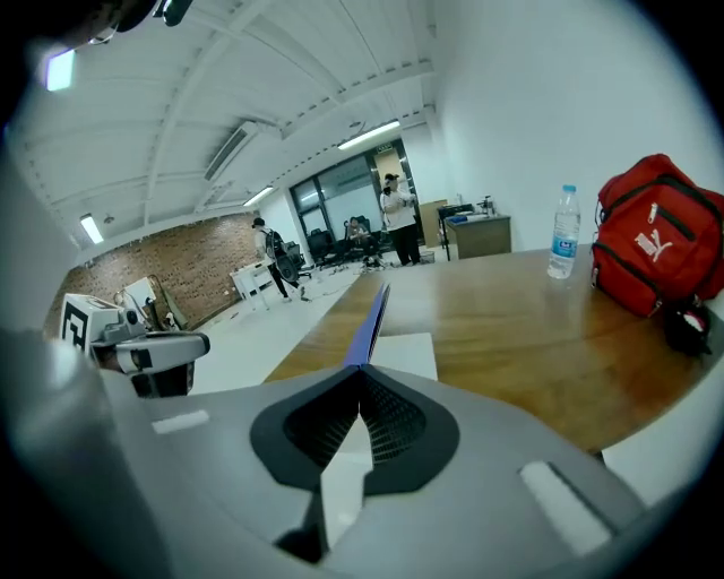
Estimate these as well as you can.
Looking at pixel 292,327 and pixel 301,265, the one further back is pixel 301,265.
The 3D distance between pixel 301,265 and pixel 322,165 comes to 2.65 m.
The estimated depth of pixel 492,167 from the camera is 1.09 m.
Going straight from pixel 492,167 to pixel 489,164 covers 0.07 m.
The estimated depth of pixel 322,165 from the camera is 3.82 m.
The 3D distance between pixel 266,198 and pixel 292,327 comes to 4.61 m.
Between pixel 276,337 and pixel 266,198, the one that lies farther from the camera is pixel 266,198.
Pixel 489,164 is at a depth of 1.12 m.
